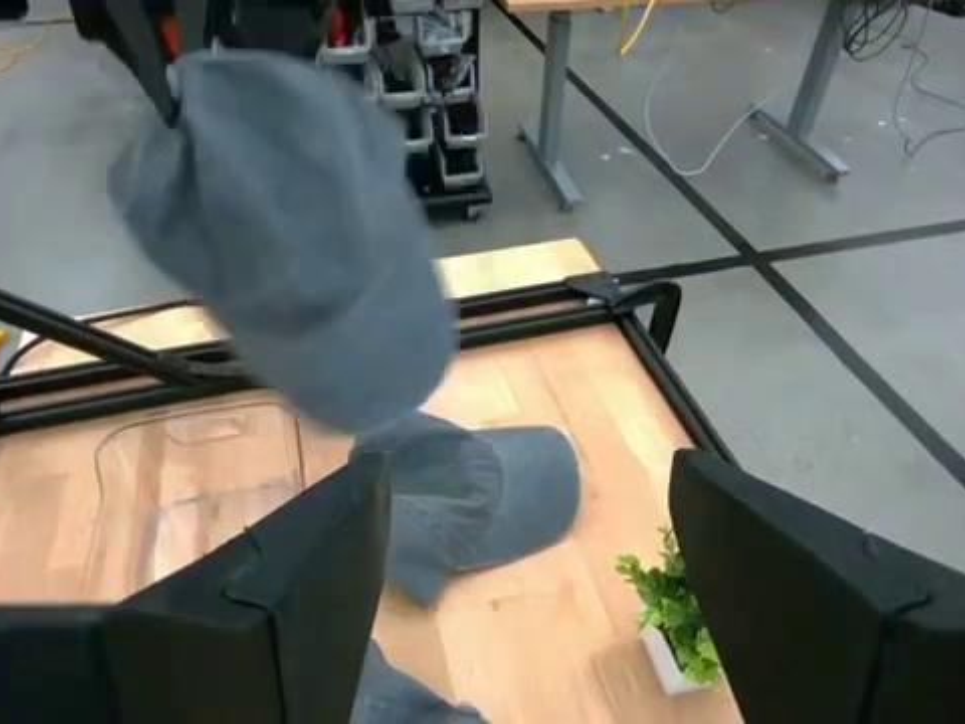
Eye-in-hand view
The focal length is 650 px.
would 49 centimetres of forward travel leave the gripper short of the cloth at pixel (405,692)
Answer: Nope.
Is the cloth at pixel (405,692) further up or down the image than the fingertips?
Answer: Down.
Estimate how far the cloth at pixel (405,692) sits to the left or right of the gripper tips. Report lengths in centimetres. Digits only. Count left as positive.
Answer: +5.3
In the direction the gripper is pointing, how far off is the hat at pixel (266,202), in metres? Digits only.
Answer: 0.236
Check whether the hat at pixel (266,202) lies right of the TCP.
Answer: Nope.
